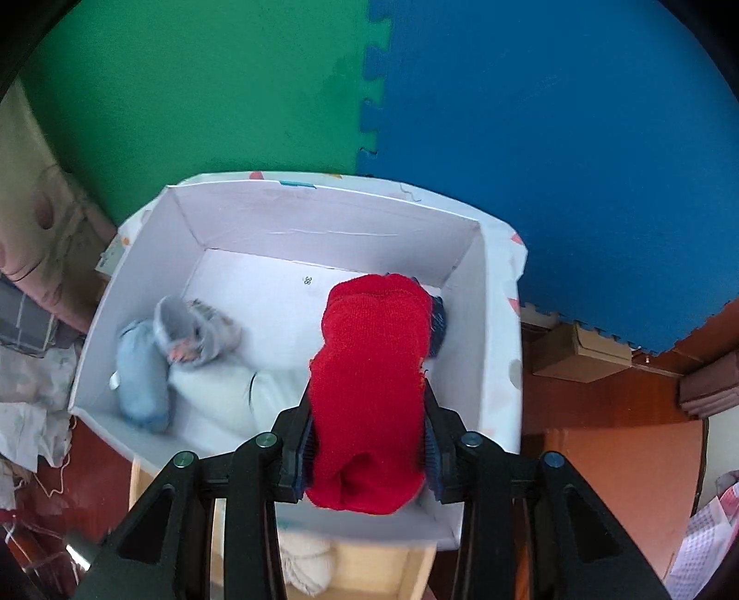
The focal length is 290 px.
Between the spot at pixel <584, 379> and the spot at pixel <242, 411>, the object deeper in the scene is the spot at pixel <584, 379>.
Seen from the camera, the spot at pixel <364, 523> lies at a depth of 13.8 cm.
The offset in depth of the spot at pixel <335, 201> relative to the spot at pixel <420, 429> is 13.2 cm.
The depth of the spot at pixel <211, 401> is 20.3 cm.
The distance between the camera and the spot at pixel <378, 201> comes out to 21.5 cm.
The spot at pixel <584, 379> and the spot at pixel <364, 523> are 92.4 cm apart.
